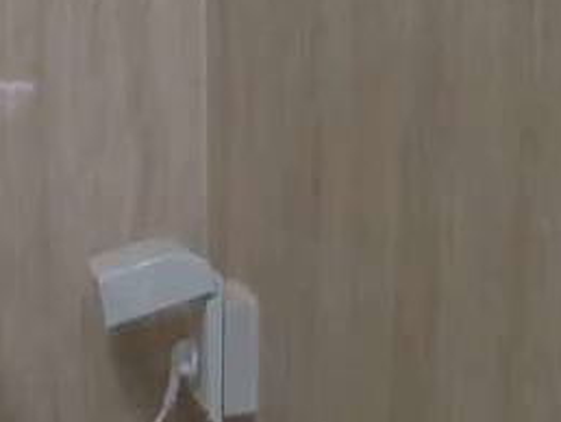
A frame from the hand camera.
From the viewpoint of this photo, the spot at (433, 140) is 21 inches away.
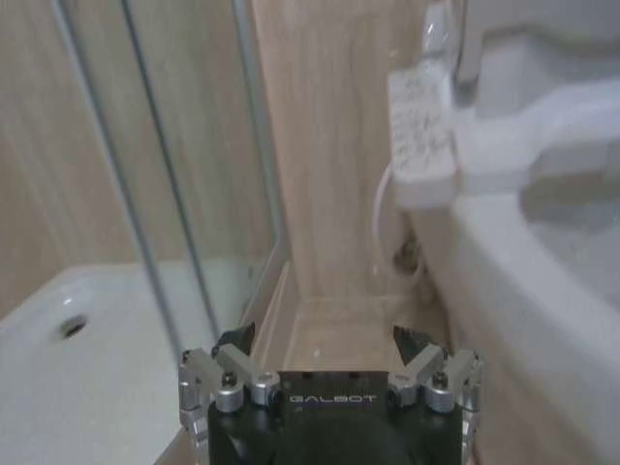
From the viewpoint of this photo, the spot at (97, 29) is 15 inches away.
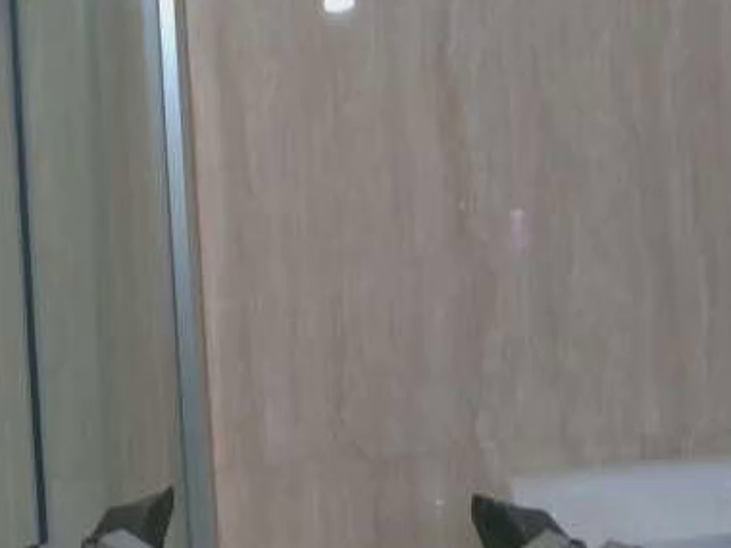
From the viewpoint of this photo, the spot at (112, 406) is 25 inches away.
